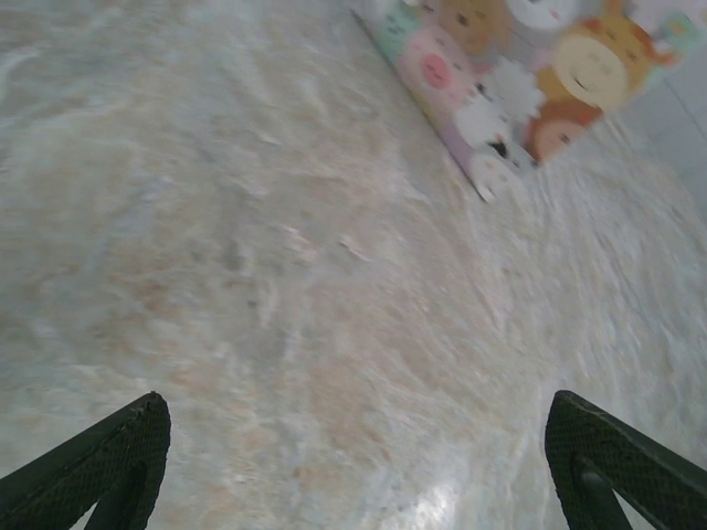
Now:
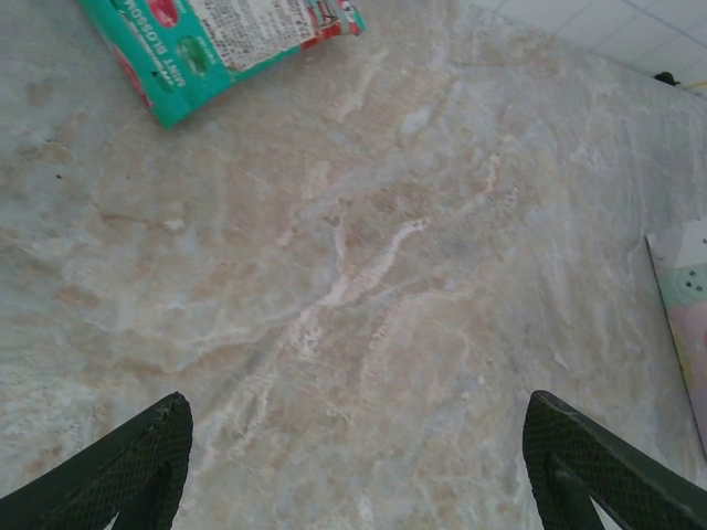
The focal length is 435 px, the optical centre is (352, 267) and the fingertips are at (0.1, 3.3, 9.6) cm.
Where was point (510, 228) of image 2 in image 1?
[165, 32]
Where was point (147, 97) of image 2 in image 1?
out of view
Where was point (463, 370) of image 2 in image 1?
[139, 175]
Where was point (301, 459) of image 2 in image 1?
out of view
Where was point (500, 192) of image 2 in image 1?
[141, 1]
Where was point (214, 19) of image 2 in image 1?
out of view
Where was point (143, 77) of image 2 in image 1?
out of view
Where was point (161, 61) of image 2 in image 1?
out of view
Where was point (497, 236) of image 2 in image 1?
[148, 43]
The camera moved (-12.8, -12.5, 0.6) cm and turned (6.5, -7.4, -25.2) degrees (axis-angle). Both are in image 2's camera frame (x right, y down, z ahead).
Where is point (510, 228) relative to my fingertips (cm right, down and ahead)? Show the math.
Match in image 1: (165, 32)
Lens distortion: small
With the camera's turn undone = (165, 32) rotated by (-6.5, 7.4, 25.2) degrees = (331, 57)
Parallax in x = 331 − 510 = -179 px
Pixels from centre = 331 − 352 = -21 px
Depth = (focal length × move right − pixels from centre × move ahead) / parallax = (435 × (-12.8) − (-21) × 0.6) / (-179) = (-5568 − (-12.6)) / (-179) = -5555.4 / (-179) = 31.0 cm
Right of the camera = (x − centre x) × depth / focal length = (510 − 352) × 31.0 / 435 = 11.3 cm
Down from the camera = (y − centre y) × depth / focal length = (228 − 267) × 31.0 / 435 = -2.8 cm
Offset = (right, down, depth) − fingertips = (11.3, -2.8, 31.0) − (0.1, 3.3, 9.6) = (11.2, -6.1, 21.4) cm
Would closing now pinch that exact spot? no
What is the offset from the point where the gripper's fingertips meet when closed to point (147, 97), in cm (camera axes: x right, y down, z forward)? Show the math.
Match in image 1: out of view, so can't triangulate
Estimated depth ≈ 19.9 cm
Right of the camera ≈ -9.5 cm
Down from the camera ≈ -7.9 cm
Offset = (right, down, depth) − fingertips = (-9.5, -7.9, 19.9) − (0.1, 3.3, 9.6) = (-9.6, -11.2, 10.3) cm
Would closing now pinch that exact spot? no
